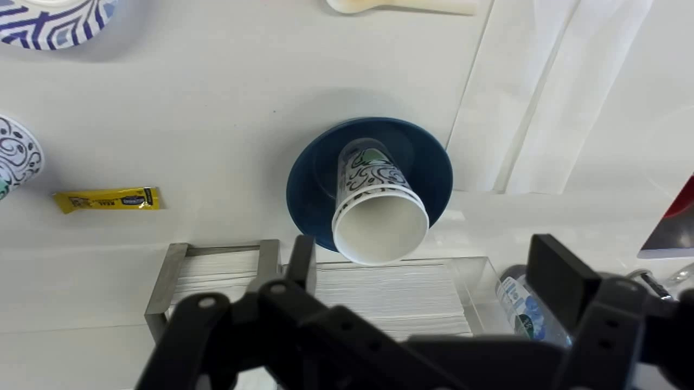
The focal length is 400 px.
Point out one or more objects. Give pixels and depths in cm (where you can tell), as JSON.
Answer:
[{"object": "clear napkin box", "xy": [472, 293]}, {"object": "bowl", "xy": [428, 156], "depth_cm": 44.1}, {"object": "cups", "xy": [379, 227], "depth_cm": 38.1}]

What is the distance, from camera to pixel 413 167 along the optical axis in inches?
18.77

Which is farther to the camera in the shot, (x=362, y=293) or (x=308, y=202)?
(x=362, y=293)

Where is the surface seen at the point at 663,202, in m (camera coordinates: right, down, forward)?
(0.446, 0.007, 0.564)

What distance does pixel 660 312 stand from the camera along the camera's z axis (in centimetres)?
11.2

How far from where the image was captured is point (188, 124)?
1.373 feet

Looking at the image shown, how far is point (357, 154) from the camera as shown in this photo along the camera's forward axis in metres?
0.409

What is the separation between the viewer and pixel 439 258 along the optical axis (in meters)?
0.590

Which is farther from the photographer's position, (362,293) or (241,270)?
(362,293)

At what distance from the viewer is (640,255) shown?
0.638 metres

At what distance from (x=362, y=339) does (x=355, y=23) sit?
1.137 feet

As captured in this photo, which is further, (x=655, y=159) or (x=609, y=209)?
(x=609, y=209)

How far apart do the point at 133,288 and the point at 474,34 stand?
54.2cm

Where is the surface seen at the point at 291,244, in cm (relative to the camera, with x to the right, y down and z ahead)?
(-7.8, 6.3, 54.2)

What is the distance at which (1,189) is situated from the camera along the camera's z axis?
14.65 inches

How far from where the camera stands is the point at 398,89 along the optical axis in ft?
1.374

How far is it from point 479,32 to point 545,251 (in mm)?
311

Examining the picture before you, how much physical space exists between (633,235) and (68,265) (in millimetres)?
803
